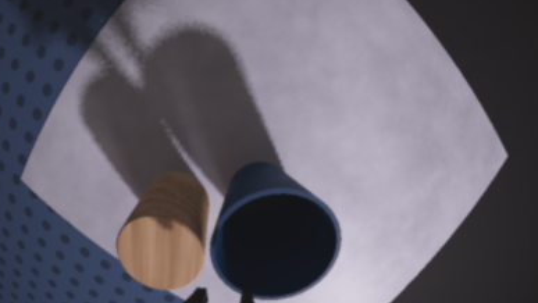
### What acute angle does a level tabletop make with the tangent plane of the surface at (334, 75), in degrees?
0°

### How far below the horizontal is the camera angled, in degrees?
74°

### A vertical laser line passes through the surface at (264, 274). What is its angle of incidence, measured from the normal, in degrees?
83°

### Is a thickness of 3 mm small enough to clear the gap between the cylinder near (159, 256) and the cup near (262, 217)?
yes

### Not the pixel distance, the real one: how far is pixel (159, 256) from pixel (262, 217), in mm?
110 mm

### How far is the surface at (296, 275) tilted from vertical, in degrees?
7°

